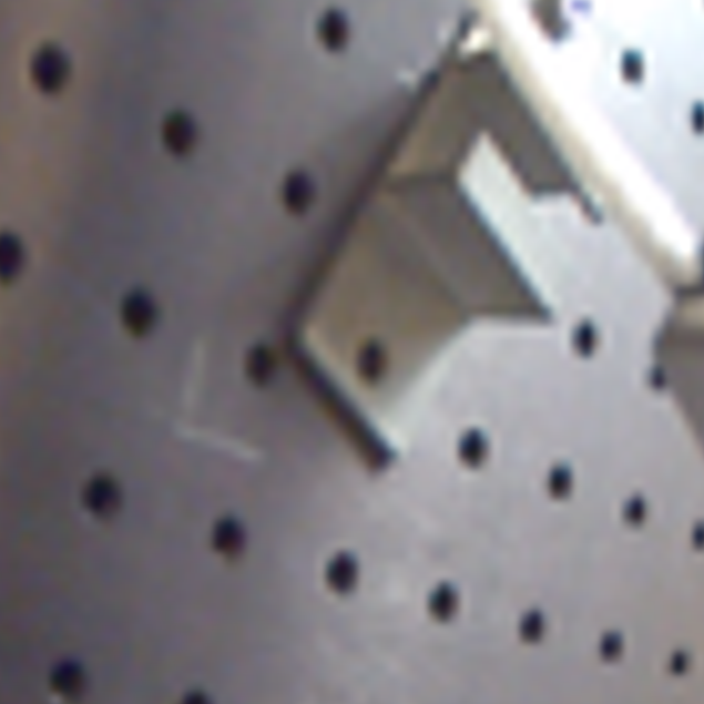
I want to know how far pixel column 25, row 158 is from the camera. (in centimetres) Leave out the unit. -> 17.0
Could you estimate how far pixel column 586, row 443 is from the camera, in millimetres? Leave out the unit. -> 232
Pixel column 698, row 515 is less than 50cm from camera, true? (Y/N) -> Y
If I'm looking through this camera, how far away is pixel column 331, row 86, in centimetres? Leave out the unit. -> 19.8
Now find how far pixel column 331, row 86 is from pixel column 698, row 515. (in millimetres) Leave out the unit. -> 123
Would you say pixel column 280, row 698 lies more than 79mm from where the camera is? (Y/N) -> Y
